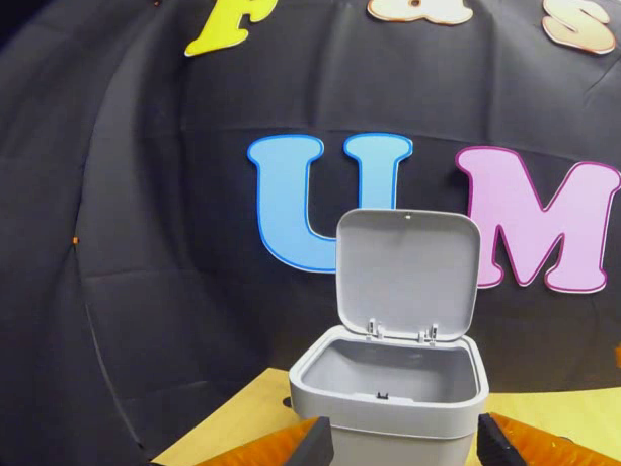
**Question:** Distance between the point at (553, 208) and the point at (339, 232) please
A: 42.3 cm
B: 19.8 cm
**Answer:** A

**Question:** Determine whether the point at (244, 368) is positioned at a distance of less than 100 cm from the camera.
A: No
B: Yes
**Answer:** B

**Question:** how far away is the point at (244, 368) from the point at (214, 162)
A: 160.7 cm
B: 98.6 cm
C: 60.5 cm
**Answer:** C

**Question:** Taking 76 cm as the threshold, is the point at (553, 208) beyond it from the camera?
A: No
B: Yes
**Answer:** A

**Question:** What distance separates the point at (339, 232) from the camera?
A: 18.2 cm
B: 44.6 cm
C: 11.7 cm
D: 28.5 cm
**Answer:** B

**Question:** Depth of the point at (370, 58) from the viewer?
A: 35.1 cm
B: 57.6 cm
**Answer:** B

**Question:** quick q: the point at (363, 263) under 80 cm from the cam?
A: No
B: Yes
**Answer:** B

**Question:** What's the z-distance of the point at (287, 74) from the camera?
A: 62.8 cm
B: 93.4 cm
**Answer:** A

